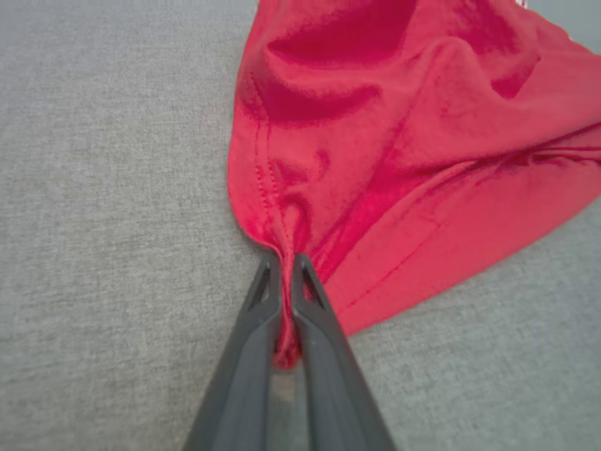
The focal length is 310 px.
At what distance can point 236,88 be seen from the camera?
0.144 m

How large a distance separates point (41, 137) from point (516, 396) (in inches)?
7.83

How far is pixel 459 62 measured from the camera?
14.3cm

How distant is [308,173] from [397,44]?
0.091m

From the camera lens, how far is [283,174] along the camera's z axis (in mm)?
120

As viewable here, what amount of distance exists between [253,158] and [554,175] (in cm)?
14.2

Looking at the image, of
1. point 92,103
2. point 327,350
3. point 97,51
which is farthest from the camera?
point 97,51

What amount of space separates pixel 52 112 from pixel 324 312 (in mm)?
144

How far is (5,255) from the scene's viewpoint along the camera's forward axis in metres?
0.094

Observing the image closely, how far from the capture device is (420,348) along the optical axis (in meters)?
0.102

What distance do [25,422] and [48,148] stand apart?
97mm

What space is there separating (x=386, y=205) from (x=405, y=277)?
2.9 cm

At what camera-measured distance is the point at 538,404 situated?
0.332ft

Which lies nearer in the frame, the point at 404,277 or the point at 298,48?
the point at 404,277

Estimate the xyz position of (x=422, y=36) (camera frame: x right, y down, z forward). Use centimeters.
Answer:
(6.2, -9.6, 15.6)

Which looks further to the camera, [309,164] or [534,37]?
[534,37]

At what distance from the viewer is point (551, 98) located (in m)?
0.155

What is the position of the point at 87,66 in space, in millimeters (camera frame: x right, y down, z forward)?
(-109, -82, 152)

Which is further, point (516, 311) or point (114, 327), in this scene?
point (516, 311)

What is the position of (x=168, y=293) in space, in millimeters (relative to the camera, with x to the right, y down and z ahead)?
(-41, 21, 96)

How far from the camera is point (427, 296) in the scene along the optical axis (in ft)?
0.358

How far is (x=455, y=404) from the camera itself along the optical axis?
3.78 inches

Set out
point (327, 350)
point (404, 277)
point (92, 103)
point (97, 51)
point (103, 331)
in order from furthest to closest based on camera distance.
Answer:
1. point (97, 51)
2. point (92, 103)
3. point (404, 277)
4. point (103, 331)
5. point (327, 350)
